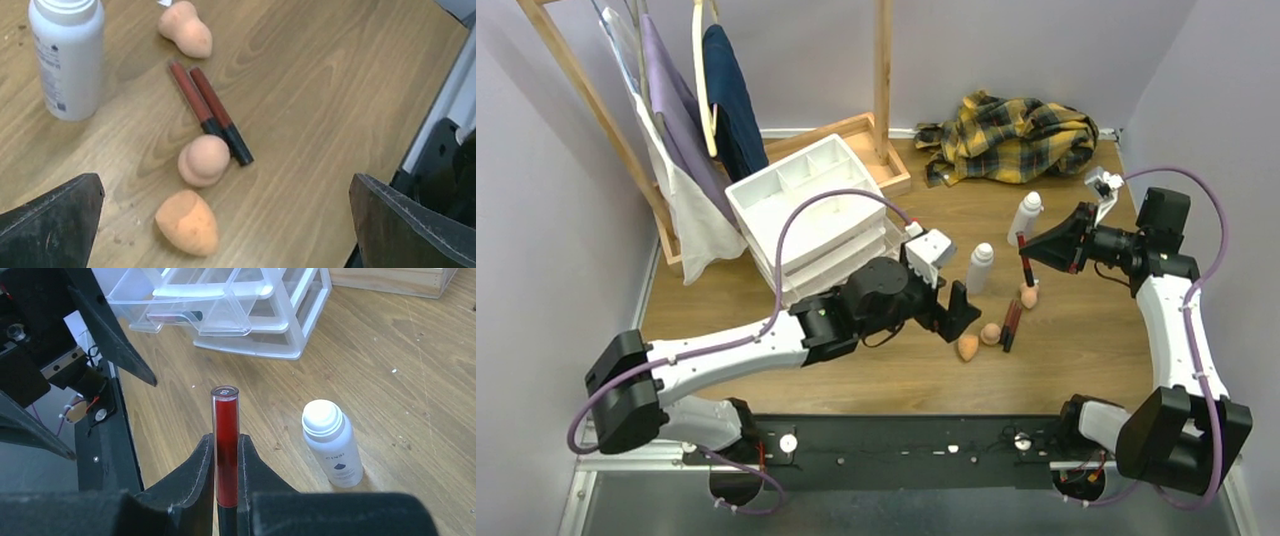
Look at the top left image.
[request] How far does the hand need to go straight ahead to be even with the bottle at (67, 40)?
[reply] 127 mm forward.
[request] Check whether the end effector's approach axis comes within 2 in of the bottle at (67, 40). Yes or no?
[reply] no
